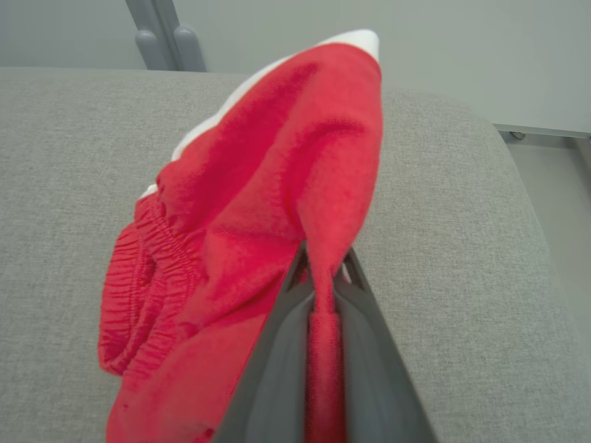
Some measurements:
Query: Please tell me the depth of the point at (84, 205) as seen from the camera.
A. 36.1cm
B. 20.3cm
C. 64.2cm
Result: B
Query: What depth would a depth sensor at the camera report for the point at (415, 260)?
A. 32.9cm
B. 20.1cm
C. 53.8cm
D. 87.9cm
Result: B
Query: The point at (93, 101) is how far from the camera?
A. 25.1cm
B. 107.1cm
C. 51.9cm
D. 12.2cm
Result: A
